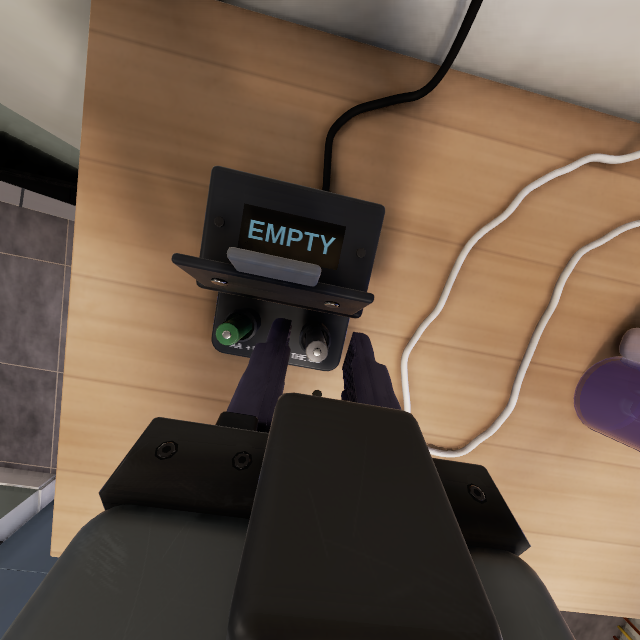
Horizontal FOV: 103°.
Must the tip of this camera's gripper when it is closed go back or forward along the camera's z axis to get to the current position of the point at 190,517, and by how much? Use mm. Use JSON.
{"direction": "back", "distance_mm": 108}

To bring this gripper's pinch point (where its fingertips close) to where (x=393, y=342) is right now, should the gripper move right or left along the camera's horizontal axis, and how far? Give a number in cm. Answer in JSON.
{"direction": "right", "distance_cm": 6.9}

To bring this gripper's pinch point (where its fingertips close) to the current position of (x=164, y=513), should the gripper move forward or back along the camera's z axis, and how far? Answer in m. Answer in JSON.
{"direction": "back", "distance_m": 0.108}

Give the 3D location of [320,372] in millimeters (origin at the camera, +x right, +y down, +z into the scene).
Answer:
(0, 48, 232)

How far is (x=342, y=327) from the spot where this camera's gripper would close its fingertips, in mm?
58

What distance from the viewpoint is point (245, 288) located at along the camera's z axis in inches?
5.17

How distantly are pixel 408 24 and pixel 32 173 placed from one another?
1375 millimetres

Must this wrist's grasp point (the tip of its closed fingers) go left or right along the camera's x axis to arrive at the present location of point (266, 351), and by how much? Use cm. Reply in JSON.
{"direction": "left", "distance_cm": 2.4}

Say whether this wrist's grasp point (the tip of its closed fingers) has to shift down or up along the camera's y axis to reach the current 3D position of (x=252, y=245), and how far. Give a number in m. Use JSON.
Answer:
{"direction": "up", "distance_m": 0.059}

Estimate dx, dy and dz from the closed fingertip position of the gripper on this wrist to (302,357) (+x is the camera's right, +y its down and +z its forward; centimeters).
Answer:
(-1.4, 1.6, 5.5)

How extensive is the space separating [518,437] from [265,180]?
0.322 meters

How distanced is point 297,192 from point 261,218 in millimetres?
26

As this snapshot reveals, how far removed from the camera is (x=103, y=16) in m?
0.185

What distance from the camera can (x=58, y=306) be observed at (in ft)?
3.496

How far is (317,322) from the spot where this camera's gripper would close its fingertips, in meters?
0.042

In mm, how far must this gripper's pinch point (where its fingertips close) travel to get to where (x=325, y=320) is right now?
54

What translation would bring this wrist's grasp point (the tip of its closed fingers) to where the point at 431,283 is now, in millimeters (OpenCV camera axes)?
(101, -48, 69)

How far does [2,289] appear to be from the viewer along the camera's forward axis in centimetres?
104.4

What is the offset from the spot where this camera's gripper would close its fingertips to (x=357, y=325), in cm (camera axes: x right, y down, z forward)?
(3.5, -1.0, 7.0)

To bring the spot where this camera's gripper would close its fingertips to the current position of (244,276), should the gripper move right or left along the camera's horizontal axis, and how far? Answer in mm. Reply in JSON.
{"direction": "left", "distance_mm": 32}
